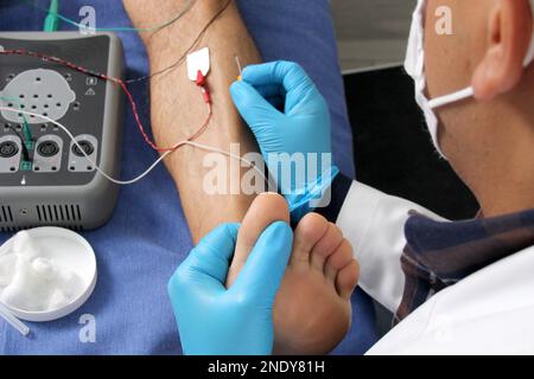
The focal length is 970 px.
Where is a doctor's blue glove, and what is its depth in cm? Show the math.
Position in the image: (288, 129)
Endpoints: (265, 64), (313, 206)
Span in pixels = sqrt((313 - 265)^2 + (206 - 64)^2) = 150 px
True span: about 15.0 cm
Distance = focal length * true span / span in pixels = 970 * 15.0 / 150 = 97.0 cm
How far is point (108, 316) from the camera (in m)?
0.891
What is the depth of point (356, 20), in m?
1.426
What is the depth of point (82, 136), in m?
0.930
